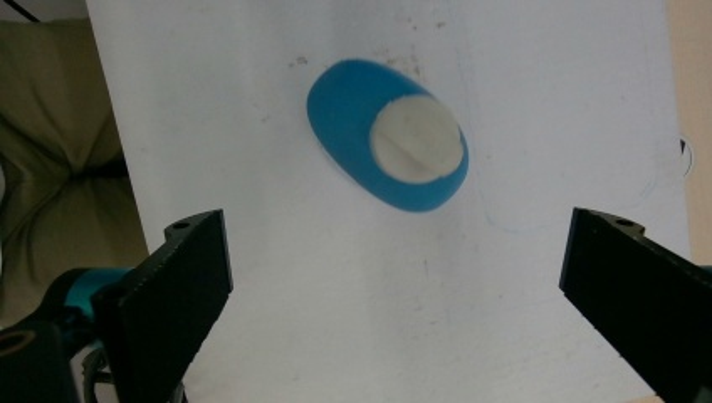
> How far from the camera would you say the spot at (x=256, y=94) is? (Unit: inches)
About 12.3 inches
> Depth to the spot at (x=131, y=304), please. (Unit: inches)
About 2.4 inches
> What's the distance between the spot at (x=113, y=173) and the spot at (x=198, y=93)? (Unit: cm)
About 27.0 centimeters
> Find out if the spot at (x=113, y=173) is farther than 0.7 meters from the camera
No
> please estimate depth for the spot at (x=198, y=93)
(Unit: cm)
About 30.8 centimeters
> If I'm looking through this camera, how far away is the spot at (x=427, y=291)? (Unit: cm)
About 33.9 centimeters
